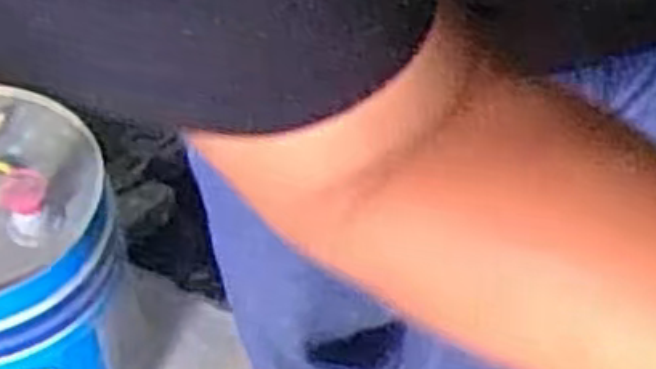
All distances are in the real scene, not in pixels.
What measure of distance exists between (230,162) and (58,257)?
64.2cm

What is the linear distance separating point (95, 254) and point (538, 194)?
74.5 cm

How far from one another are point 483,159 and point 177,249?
45.08 inches

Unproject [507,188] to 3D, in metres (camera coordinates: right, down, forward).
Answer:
(0.053, 0.001, 0.327)

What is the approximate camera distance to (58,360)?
103.5 cm

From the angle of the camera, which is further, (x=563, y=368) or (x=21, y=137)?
(x=21, y=137)

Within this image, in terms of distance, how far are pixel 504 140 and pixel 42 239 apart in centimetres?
70.3

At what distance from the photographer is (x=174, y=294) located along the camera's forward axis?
1.369m

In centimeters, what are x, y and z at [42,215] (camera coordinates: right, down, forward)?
(-25.2, 2.8, 97.6)

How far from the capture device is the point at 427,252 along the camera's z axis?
34.2 centimetres

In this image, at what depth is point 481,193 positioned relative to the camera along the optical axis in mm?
331

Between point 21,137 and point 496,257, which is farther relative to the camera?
point 21,137

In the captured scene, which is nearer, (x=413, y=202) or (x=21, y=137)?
(x=413, y=202)

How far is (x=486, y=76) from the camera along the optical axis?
1.166ft

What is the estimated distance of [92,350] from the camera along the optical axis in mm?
1070

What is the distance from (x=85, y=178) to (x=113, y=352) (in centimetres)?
21.2

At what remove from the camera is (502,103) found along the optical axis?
0.348 metres

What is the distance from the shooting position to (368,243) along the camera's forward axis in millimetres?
351

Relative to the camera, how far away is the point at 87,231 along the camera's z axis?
3.281ft

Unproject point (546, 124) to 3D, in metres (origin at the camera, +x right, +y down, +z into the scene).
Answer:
(0.067, -0.018, 0.340)

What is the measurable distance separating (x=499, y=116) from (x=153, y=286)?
104.2 cm
